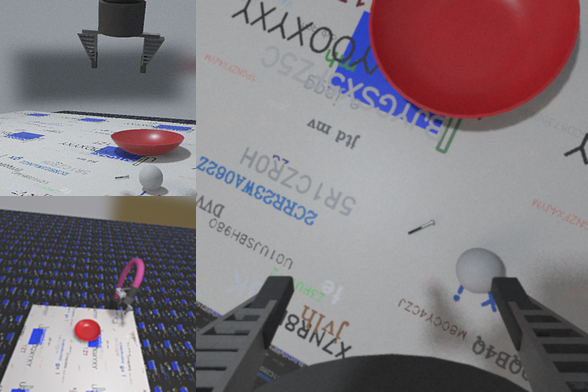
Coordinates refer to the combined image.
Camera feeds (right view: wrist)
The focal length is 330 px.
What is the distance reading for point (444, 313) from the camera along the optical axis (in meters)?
0.316

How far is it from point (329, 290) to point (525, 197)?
211 mm

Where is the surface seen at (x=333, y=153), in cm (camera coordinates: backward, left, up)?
(-34.3, 6.0, 4.3)

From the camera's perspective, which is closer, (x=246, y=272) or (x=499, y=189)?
(x=499, y=189)

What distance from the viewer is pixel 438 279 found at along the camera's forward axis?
319mm

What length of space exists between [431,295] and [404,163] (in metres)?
0.131

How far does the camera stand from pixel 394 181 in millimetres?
332

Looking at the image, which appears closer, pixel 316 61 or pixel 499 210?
pixel 499 210

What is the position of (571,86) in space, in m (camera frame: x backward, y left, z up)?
(-0.317, -0.170, 0.103)

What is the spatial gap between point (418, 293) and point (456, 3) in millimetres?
290

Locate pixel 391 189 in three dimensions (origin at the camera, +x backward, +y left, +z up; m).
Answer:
(-0.332, 0.000, 0.007)

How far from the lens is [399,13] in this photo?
328 mm

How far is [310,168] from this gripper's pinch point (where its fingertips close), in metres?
0.242

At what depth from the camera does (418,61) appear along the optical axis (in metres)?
0.333

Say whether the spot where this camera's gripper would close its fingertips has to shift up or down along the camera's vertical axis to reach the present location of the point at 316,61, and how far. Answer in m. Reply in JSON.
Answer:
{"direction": "up", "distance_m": 0.175}

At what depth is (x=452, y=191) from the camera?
324 mm

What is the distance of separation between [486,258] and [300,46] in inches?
11.28

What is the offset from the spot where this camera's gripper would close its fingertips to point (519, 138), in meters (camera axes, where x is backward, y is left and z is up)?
(-0.193, -0.121, 0.088)

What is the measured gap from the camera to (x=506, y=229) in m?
0.315

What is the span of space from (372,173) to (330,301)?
0.134m

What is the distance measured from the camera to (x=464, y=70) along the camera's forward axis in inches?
12.89

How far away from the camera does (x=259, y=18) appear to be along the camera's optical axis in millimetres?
365

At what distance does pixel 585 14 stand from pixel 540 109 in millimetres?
101

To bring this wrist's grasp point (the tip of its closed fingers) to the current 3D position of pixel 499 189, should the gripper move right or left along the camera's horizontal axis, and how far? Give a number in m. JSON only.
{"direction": "right", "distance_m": 0.102}
